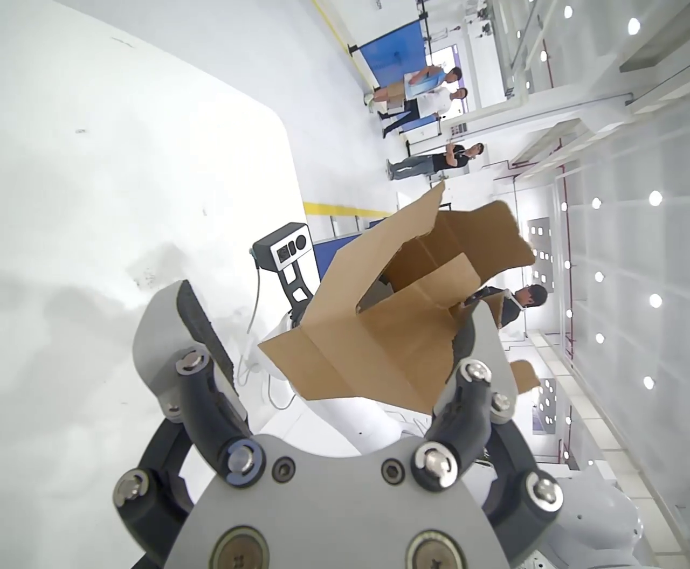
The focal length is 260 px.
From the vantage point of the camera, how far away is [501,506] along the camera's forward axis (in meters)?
0.063

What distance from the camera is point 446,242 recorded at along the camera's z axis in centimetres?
15.3

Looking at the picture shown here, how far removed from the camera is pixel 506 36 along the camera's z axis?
4422 mm

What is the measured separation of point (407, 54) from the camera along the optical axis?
12.249 feet

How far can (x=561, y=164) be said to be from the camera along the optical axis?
542.0cm

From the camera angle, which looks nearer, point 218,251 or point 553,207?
point 218,251

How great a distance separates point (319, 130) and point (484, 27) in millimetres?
5264

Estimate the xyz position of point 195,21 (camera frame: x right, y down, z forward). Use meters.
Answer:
(-0.728, -1.402, 1.222)

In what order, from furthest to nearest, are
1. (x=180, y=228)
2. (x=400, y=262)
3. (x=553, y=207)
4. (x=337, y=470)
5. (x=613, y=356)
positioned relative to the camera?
(x=553, y=207) > (x=613, y=356) > (x=180, y=228) > (x=400, y=262) > (x=337, y=470)

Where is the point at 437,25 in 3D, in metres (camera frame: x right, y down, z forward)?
(2.070, -5.389, 4.837)

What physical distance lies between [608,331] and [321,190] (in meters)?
6.392

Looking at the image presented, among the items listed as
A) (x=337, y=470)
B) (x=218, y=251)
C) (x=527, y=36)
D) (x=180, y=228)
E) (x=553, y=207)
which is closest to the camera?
(x=337, y=470)

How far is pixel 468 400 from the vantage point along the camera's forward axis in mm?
72

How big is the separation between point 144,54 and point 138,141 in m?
0.130

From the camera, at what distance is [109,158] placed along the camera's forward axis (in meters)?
0.270

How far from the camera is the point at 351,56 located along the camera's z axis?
12.060ft

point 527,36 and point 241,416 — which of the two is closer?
point 241,416

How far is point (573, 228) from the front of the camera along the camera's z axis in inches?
216.90

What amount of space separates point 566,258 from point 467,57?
4895 mm

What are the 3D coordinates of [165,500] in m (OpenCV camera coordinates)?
(-0.044, 0.054, 0.063)

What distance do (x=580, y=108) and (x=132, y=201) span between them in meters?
6.528

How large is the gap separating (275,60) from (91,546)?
2597 mm
